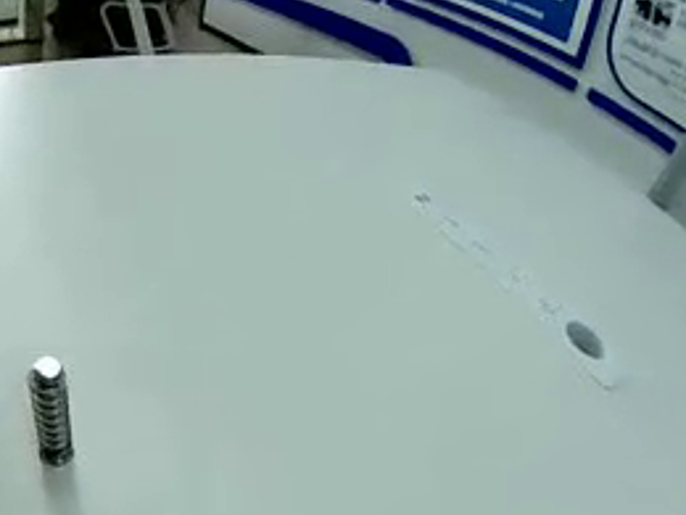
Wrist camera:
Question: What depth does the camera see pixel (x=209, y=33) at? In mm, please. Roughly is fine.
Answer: Roughly 3969 millimeters from the viewpoint.

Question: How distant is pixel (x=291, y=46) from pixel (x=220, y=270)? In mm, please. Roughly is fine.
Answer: About 3337 millimeters.

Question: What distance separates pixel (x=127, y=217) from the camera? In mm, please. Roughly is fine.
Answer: Somewhere near 393 millimeters.

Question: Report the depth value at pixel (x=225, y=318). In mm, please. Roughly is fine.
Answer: 331 millimeters or so.

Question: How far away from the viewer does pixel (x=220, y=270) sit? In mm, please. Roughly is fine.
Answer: Roughly 368 millimeters.

